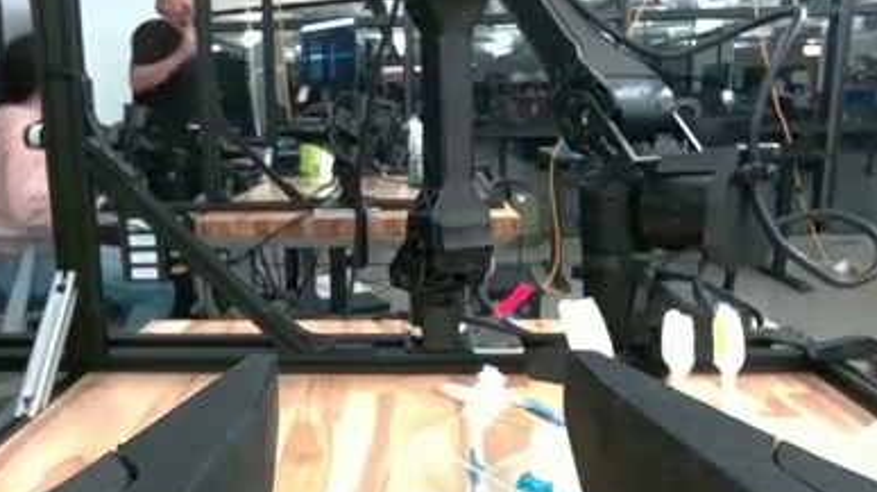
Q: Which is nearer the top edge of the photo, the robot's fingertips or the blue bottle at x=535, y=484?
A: the robot's fingertips
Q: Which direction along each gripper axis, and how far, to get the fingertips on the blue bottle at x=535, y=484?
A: 0.080 m to the right / 0.190 m down / 0.233 m forward
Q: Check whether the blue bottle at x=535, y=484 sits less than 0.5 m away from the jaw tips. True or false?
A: true
